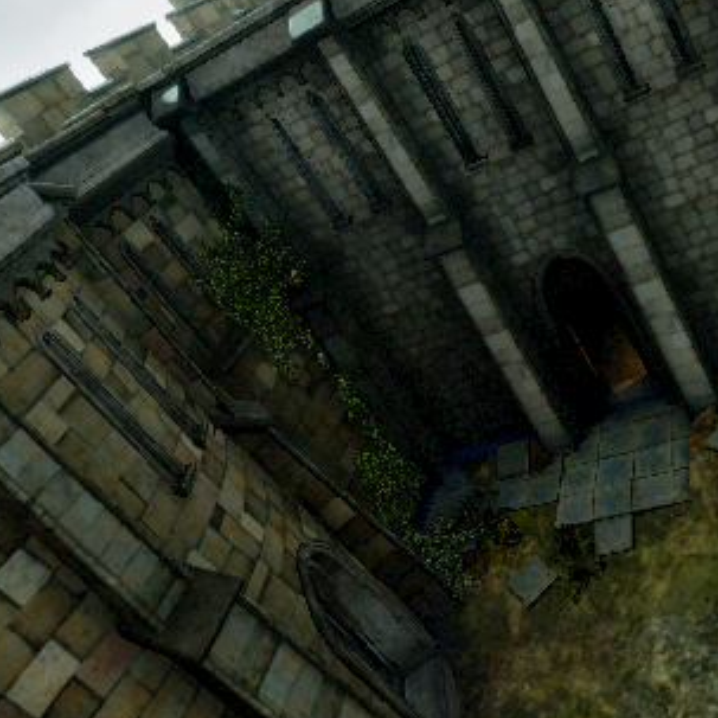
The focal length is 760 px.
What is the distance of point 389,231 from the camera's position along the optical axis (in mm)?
15357

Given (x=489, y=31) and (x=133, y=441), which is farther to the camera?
(x=489, y=31)

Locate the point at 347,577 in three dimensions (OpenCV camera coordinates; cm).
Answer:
(-6, 342, 1292)

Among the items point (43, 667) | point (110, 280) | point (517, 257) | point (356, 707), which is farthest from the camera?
point (517, 257)

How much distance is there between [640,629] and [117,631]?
25.2 feet

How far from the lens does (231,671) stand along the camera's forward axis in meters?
9.26

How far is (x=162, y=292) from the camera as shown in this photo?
47.2 feet

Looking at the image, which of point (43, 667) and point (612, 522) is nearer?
point (43, 667)

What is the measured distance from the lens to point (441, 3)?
39.9 ft

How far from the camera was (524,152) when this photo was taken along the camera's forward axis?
13319mm

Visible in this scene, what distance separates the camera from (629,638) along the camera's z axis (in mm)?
12013

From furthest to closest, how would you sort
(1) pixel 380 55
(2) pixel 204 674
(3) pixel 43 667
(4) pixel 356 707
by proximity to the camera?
(1) pixel 380 55
(4) pixel 356 707
(2) pixel 204 674
(3) pixel 43 667

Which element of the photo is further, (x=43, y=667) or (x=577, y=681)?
(x=577, y=681)

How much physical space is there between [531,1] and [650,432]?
8635 mm

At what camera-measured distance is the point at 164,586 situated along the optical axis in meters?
9.24

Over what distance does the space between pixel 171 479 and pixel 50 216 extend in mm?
3714

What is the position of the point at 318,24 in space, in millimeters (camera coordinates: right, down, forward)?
(-627, -5539, 12288)

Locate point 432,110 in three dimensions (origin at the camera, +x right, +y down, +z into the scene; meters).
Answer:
(1.37, -4.57, 13.42)

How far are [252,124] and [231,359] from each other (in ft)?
14.8

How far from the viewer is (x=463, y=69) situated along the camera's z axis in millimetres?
12752

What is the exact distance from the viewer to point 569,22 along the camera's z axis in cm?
1160

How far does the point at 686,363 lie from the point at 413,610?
22.4 ft

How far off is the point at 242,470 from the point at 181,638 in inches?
129
